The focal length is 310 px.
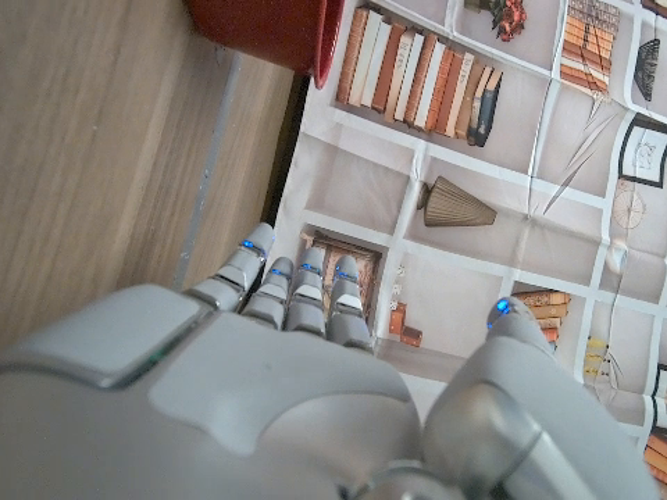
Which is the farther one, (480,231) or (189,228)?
(480,231)

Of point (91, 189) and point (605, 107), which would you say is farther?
point (605, 107)

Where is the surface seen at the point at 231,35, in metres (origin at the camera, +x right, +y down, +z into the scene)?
(-0.062, -0.122, 0.201)

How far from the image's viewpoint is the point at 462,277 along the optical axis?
0.487m

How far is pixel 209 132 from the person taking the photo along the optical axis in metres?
0.254

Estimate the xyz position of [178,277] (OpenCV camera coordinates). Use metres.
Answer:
(-0.121, 0.020, 0.259)

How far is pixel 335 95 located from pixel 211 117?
0.277 m

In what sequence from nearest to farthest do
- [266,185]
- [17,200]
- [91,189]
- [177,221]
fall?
[17,200] < [91,189] < [177,221] < [266,185]

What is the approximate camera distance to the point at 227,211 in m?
0.333

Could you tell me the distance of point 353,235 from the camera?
0.480 m

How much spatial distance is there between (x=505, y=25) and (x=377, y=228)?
0.395m

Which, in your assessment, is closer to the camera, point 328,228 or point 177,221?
point 177,221

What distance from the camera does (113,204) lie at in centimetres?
16.9

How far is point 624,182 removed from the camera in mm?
500

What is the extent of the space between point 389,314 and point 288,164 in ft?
0.868

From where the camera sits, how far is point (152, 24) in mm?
165

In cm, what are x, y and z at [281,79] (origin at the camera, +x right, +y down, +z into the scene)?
(-6.5, -20.4, 41.4)

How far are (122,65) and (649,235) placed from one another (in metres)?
0.747

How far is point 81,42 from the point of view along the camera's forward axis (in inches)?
5.14

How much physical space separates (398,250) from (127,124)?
0.384 meters

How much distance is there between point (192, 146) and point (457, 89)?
0.436 metres

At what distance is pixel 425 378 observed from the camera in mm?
463

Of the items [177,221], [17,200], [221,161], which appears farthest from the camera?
[221,161]
